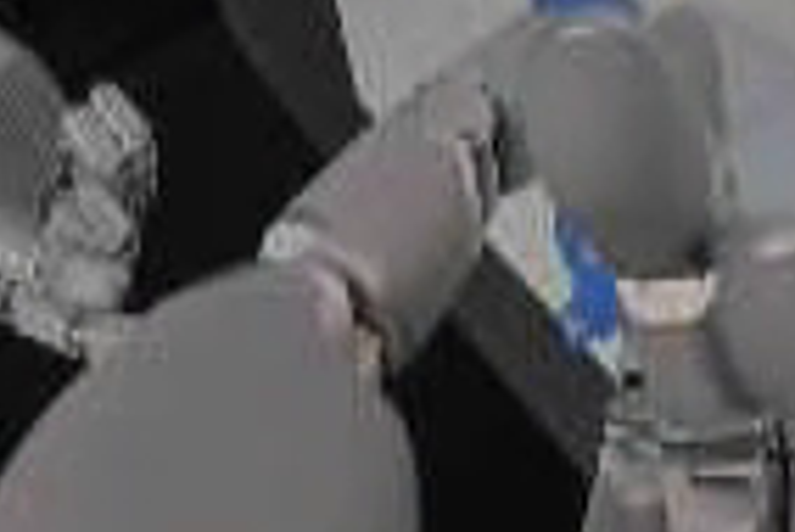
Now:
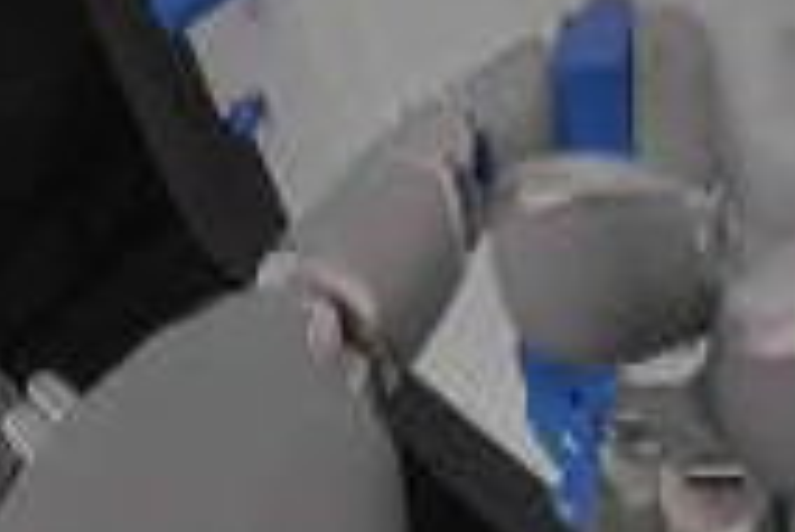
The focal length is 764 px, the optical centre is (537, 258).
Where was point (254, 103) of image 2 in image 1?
out of view
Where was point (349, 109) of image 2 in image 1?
out of view
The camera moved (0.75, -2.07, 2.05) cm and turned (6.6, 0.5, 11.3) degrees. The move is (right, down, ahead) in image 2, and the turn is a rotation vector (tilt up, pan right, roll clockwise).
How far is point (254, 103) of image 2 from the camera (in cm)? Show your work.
Match in image 1: out of view, so can't triangulate
Depth by eye ≈ 28.6 cm
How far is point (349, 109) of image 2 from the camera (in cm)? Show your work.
Match in image 1: out of view, so can't triangulate
Depth by eye ≈ 25.5 cm
